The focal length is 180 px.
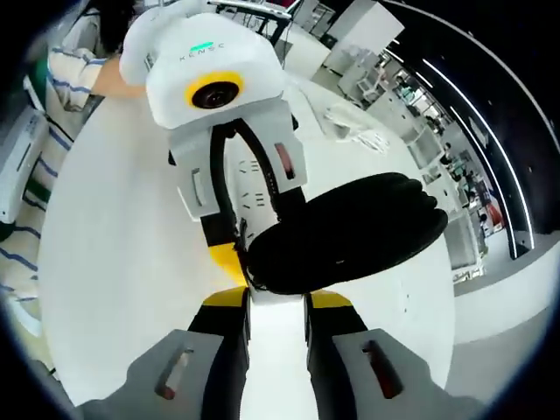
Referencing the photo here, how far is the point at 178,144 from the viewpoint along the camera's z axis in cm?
10.8

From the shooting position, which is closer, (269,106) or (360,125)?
(269,106)

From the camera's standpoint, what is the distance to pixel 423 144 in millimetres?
1514

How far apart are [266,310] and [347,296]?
0.125 meters

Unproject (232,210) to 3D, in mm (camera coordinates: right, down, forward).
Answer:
(-34, 1, 130)

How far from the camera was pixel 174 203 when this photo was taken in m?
0.175

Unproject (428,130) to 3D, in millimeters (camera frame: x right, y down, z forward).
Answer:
(1673, -879, 1424)

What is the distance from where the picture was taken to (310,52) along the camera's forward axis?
49.89 inches

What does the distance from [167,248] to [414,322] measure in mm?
498

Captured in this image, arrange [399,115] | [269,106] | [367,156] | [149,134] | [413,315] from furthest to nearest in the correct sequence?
[399,115] > [367,156] > [413,315] > [149,134] > [269,106]

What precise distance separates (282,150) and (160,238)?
0.142 metres

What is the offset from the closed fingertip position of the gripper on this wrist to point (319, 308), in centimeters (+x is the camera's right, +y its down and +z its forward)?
(1.0, -0.3, -4.3)

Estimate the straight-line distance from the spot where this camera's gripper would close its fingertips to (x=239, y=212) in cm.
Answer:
9.4

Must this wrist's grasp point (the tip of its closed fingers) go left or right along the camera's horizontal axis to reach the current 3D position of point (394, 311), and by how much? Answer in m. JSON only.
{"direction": "right", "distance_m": 0.208}

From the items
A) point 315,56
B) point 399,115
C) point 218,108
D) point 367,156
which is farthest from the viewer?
point 399,115

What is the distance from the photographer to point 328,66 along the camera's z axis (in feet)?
9.222

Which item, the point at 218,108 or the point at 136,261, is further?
the point at 136,261

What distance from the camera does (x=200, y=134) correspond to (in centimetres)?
10.9

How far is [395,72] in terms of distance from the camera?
2699 millimetres

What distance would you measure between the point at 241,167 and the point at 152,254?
0.139 meters

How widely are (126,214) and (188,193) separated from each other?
10.2 centimetres

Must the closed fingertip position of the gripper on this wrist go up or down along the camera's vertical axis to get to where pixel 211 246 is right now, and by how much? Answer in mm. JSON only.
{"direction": "up", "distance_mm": 30}

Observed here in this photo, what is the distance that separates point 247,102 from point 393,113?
2.593 meters

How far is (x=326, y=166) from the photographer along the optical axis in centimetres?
32.7

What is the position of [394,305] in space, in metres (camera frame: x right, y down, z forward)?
(0.220, 0.186, 0.267)

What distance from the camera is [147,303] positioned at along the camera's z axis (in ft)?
0.399
